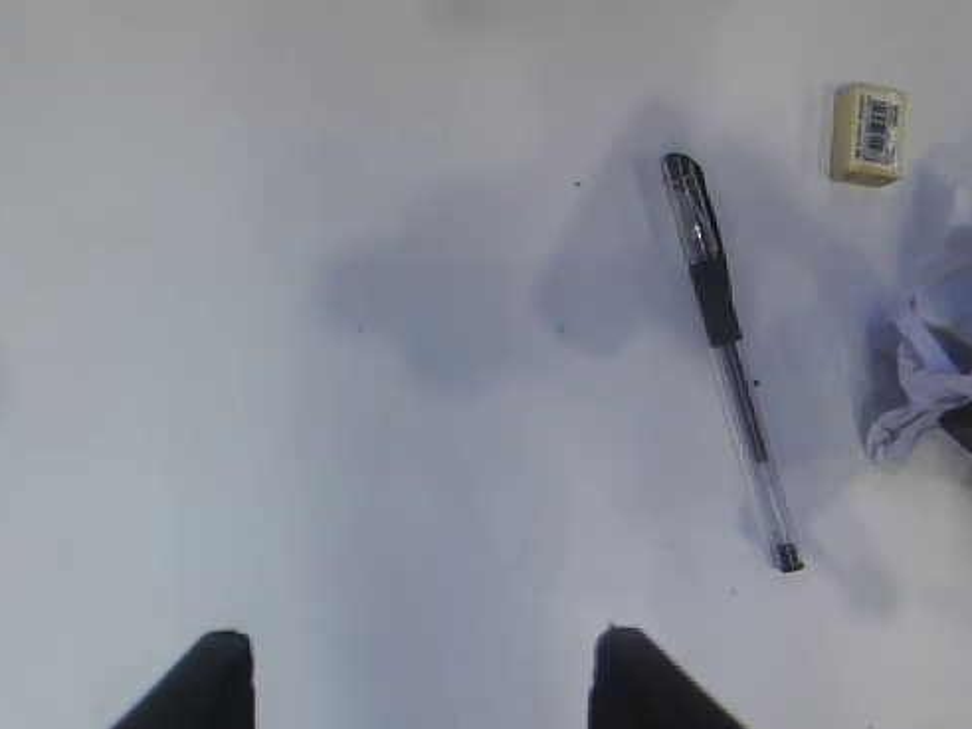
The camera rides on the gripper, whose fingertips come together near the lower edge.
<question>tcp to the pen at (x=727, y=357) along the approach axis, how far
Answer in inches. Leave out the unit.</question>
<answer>9.1</answer>
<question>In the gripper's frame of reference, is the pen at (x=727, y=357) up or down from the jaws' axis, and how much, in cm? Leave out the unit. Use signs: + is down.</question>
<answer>2.3</answer>
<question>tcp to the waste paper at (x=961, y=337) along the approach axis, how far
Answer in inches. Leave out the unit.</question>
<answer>9.0</answer>
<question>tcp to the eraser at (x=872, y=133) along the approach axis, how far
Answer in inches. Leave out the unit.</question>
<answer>10.4</answer>
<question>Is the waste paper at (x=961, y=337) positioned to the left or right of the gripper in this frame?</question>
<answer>right</answer>
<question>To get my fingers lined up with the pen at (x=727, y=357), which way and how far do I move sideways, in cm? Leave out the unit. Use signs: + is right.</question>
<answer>11.0</answer>
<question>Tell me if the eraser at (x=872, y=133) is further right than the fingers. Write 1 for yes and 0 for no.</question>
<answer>1</answer>
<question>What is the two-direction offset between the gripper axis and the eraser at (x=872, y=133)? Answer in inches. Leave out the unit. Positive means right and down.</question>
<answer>(6.4, -2.0)</answer>
